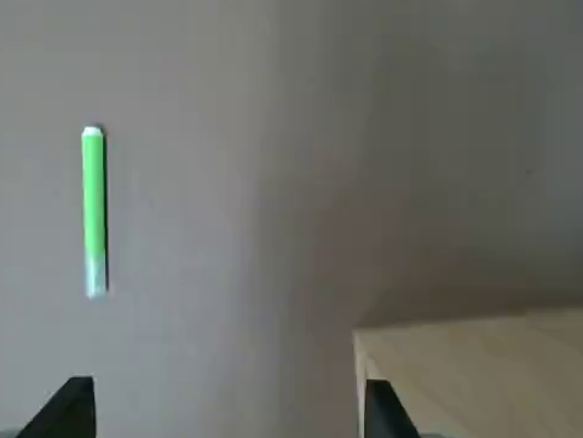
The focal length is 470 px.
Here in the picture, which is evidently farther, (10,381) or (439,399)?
(10,381)

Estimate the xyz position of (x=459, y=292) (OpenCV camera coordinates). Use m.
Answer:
(0.133, 0.058, 0.381)

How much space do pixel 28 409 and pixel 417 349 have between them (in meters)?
0.317

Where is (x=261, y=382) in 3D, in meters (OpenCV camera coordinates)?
(-0.024, 0.134, 0.377)

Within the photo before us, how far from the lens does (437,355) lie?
339mm

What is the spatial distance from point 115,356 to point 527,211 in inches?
13.65

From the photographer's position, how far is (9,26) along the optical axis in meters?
0.338

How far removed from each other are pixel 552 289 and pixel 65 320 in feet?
1.279

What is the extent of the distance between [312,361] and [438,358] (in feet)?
0.324

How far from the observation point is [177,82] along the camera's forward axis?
1.150 ft

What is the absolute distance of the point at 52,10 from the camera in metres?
0.339

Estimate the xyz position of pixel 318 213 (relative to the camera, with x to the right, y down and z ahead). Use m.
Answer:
(0.021, -0.004, 0.367)

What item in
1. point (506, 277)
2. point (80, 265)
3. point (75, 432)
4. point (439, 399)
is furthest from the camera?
point (506, 277)

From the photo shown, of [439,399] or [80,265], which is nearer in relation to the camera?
[439,399]

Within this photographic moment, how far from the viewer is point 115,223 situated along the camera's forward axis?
35.7cm

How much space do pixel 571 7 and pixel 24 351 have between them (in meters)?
0.498

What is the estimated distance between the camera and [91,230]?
1.163ft

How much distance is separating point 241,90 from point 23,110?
0.547 feet

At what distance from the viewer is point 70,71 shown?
344 mm

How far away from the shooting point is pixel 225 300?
0.369 meters

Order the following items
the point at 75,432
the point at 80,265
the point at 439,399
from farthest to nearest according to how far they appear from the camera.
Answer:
the point at 80,265, the point at 439,399, the point at 75,432

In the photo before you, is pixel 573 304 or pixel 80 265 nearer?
pixel 80 265

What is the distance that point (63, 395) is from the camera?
121mm
